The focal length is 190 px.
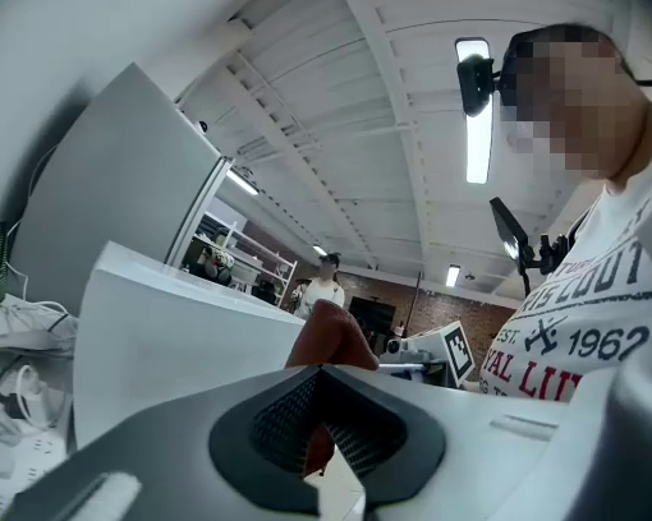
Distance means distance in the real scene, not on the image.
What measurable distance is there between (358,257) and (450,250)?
2.196m

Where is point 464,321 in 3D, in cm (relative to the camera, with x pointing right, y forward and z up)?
(337.5, 400.5, -141.6)

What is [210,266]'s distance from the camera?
6.050ft

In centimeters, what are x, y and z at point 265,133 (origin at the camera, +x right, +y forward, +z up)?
(-72.6, 209.9, 158.1)

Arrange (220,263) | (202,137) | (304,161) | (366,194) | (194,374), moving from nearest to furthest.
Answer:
(194,374)
(202,137)
(220,263)
(304,161)
(366,194)

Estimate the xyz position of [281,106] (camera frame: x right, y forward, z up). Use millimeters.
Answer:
(-476, 1861, 1764)

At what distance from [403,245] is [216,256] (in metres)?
3.663

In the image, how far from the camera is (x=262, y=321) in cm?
29.7

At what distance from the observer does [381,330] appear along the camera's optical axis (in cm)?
434.7

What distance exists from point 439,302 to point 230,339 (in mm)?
5253

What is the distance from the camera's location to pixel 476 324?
3.846 meters

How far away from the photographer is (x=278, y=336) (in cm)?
33.2

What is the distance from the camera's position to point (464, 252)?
10.878 feet

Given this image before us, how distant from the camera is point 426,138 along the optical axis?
1708mm

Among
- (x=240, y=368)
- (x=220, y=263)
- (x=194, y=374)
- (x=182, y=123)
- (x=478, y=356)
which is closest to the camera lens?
(x=194, y=374)

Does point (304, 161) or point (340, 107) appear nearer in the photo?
point (340, 107)

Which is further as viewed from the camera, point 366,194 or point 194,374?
point 366,194

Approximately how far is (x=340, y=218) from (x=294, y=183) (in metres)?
1.071

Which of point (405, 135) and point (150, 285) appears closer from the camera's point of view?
point (150, 285)

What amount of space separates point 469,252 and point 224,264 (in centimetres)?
405.6

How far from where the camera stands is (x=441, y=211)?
2.644 m

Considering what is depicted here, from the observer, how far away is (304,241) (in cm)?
499.7

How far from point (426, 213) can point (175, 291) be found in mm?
3061
